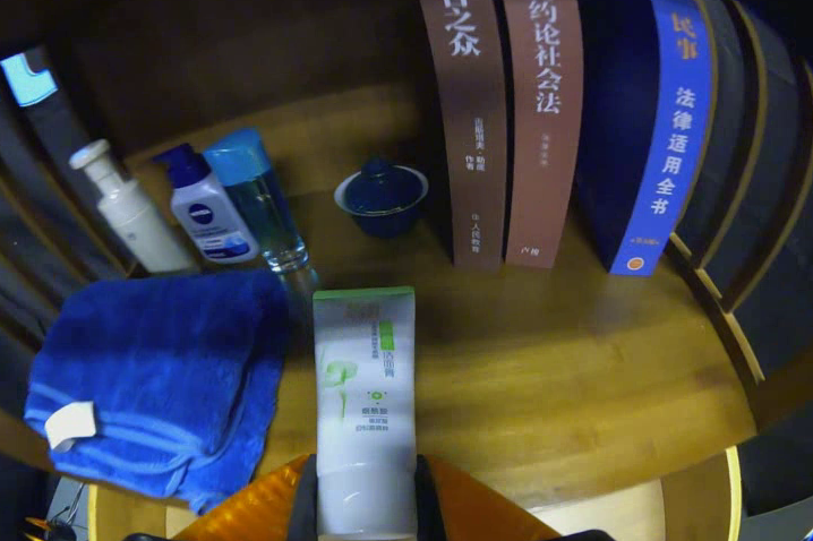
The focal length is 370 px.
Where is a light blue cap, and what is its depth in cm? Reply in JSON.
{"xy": [242, 159], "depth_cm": 21.1}
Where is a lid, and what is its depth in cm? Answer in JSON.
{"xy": [381, 196], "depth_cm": 28.0}
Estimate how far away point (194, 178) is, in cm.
25.1
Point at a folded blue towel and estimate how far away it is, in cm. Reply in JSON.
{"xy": [164, 378], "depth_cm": 18.4}
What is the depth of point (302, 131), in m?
0.316
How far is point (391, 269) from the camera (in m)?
0.286
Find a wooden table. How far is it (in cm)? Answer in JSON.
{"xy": [576, 378], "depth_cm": 20.3}
